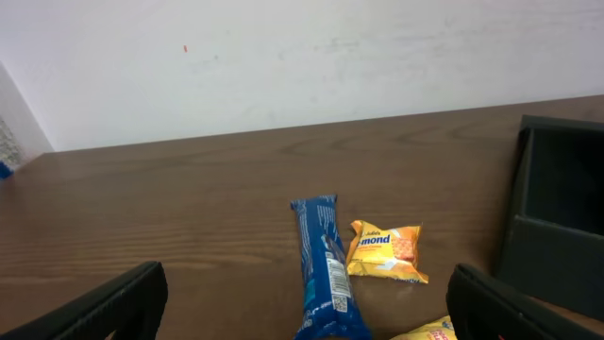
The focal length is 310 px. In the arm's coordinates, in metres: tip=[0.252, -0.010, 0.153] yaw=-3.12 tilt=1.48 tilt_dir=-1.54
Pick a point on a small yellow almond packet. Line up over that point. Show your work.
Small yellow almond packet: at (382, 251)
Going straight down, the gripper lands: below the image
Offset right in the image: about 0.059 m
Offset up in the image: about 0.137 m
Image right, in the arm's axes = (cos(yaw), sin(yaw)) = (cos(-3.12), sin(-3.12)) = (-1.000, -0.022)
Image up, in the arm's axes = (-sin(yaw), cos(yaw)) = (0.022, -1.000)
Move = offset right * image right + offset up * image up = 0.059 * (-1.000, -0.022) + 0.137 * (0.022, -1.000) = (-0.056, -0.138) m
New position = tip + move = (0.252, -0.010) + (-0.056, -0.138) = (0.196, -0.148) m
Distance to move = sqrt((-0.056)^2 + (-0.138)^2) = 0.149 m
Lined up to begin with (within 0.02 m)? 0.149 >= 0.02, so no
